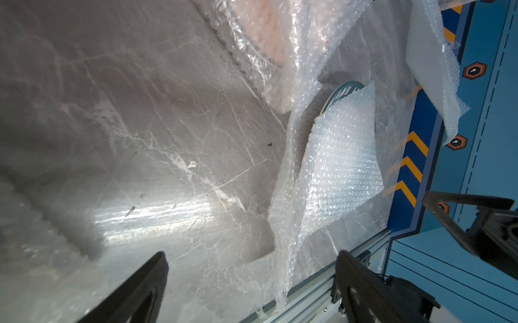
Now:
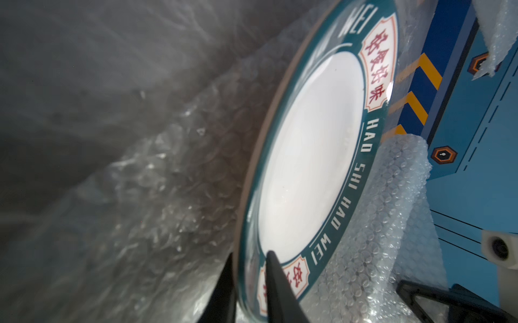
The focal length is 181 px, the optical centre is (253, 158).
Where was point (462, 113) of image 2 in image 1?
[447, 175]
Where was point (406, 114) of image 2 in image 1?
[406, 173]
